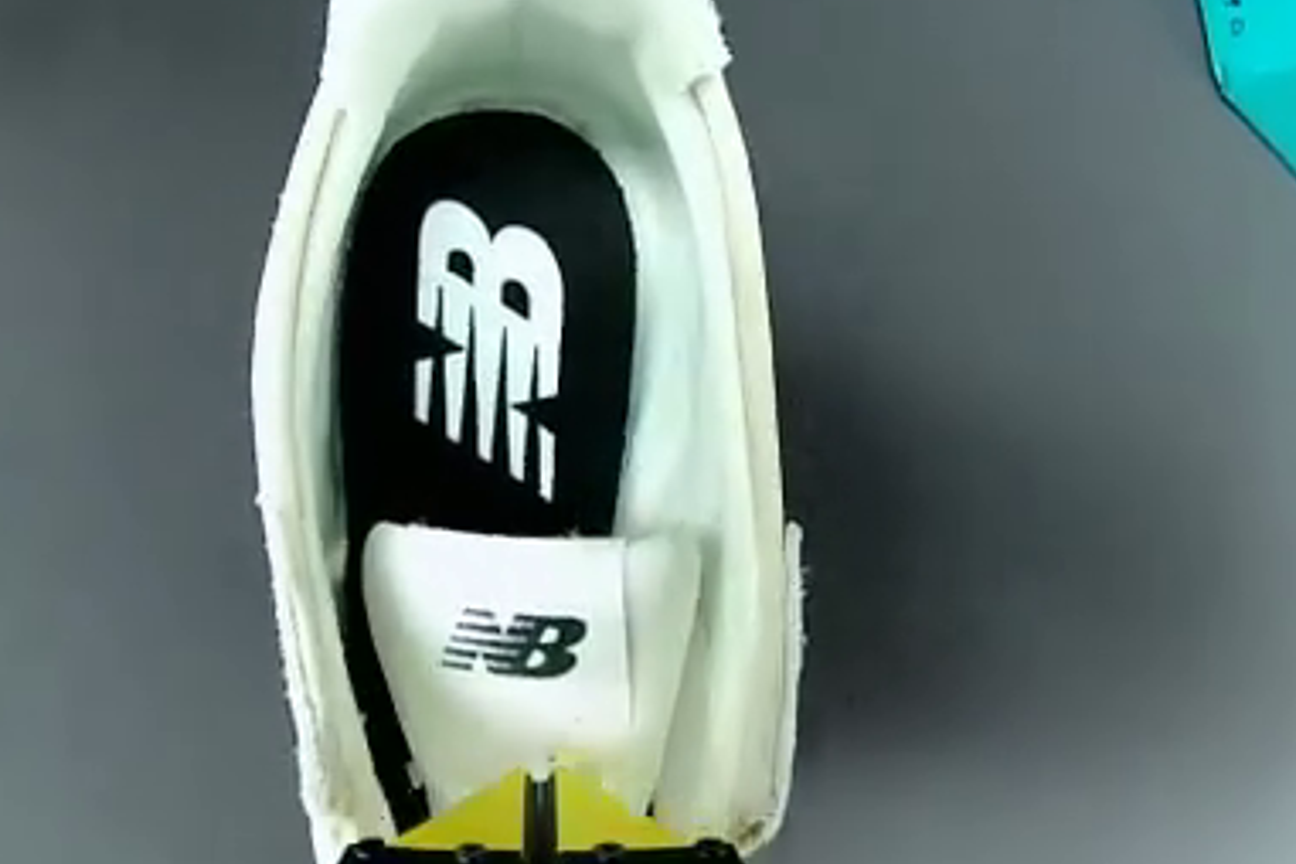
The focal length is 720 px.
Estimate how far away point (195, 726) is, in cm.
19.7
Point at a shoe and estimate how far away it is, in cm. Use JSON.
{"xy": [518, 430], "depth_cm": 14.3}
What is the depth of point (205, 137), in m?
0.162
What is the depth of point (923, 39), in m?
0.162
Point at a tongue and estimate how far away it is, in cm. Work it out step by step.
Pixel: (535, 658)
Endpoints: (382, 668), (682, 668)
Apparent size = 682 − 382 = 300 px
Actual size ≈ 4.7 cm
Depth = focal length × actual size ÷ apparent size = 720 × 4.7 ÷ 300 = 11.3 cm
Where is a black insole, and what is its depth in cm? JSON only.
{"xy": [488, 267], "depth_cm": 13.5}
